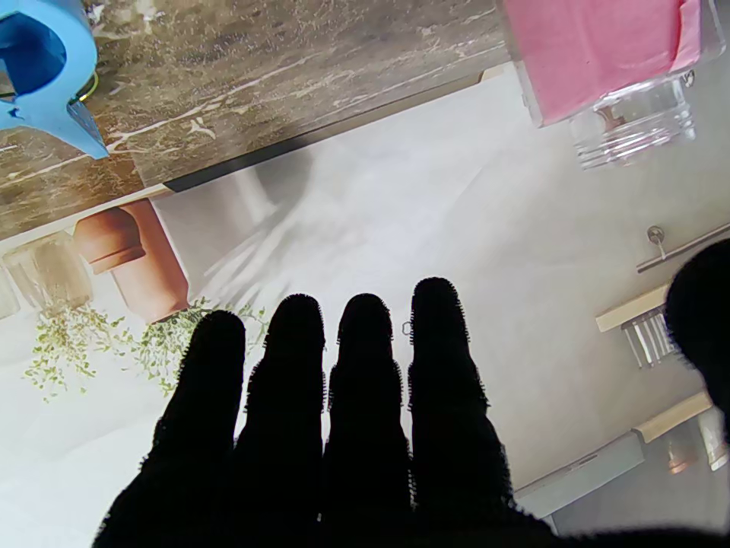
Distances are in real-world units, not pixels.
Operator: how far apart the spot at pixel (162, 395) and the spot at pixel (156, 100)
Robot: 45.0 centimeters
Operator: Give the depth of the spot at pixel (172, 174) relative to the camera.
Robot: 45.3 centimeters
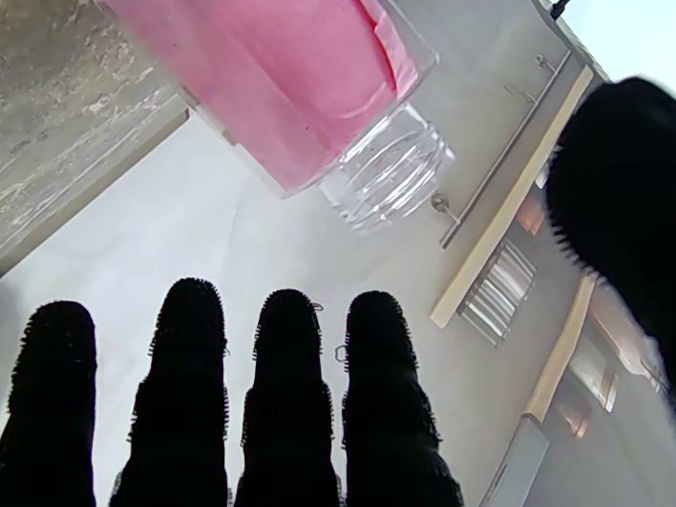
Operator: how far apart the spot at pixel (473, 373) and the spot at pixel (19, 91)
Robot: 67.5 centimeters
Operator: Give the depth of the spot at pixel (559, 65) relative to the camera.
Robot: 103.3 centimeters
